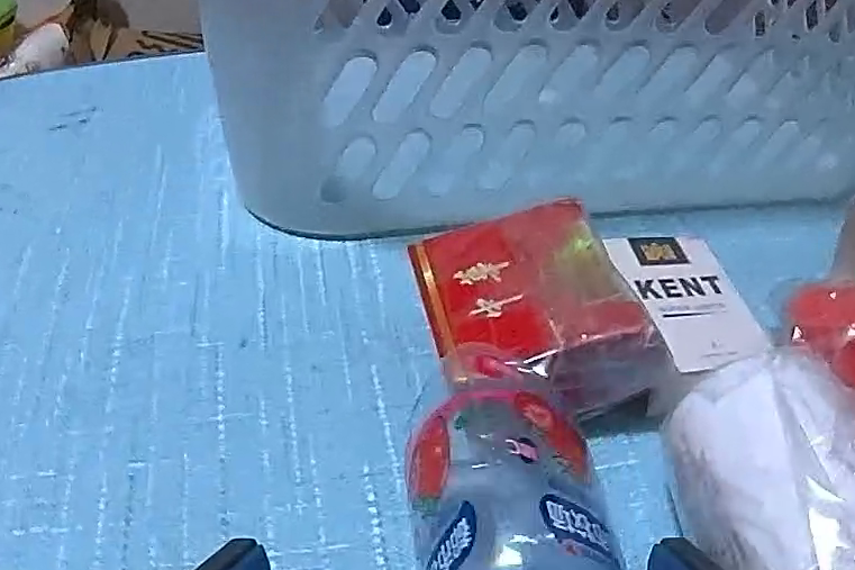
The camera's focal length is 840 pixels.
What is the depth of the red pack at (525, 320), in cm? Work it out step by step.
Real size ≈ 4.7 cm
Opposite edges: (435, 346), (628, 291)
Size in the image = √((628 − 435)² + (346 − 291)²) = 201 px
Depth = focal length × real size ÷ size in the image = 840 × 4.7 ÷ 201 = 19.6 cm
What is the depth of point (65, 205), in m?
0.269
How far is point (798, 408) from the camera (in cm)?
14.8
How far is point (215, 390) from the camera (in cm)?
20.8
